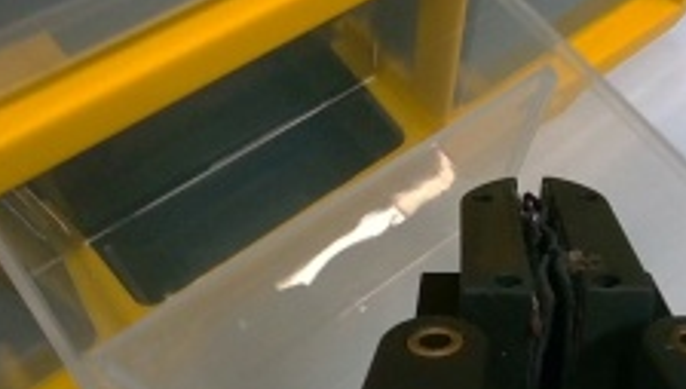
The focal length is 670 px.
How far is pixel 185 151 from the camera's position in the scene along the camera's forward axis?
22.9cm

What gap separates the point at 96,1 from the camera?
4.68 inches

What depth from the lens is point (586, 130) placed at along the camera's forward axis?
0.258m

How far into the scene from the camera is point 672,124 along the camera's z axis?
0.839ft

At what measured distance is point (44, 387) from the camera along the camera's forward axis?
195 millimetres

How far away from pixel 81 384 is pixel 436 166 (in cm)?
8.2

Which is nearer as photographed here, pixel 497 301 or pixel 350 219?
pixel 497 301

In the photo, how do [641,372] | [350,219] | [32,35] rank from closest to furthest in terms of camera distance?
1. [641,372]
2. [32,35]
3. [350,219]

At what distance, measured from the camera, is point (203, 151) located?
0.753ft

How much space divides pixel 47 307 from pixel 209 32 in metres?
0.056

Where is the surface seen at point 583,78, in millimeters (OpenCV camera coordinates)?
(55, -27, 144)

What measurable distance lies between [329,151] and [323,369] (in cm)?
7.2

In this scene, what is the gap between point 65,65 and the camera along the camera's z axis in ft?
0.406

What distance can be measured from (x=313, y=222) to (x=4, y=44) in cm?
5.9

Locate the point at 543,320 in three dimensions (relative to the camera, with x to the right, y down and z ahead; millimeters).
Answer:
(25, 16, 80)

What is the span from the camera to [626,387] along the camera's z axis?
0.243 ft

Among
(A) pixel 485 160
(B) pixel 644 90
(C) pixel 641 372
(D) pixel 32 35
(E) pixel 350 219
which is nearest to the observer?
(C) pixel 641 372

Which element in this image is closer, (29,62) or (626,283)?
(626,283)

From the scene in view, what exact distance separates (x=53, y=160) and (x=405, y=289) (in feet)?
0.405

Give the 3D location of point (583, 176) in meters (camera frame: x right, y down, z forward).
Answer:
(0.093, -0.007, 0.247)

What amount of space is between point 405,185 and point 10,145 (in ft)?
0.241

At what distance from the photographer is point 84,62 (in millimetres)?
126

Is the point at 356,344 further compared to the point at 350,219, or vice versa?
the point at 356,344
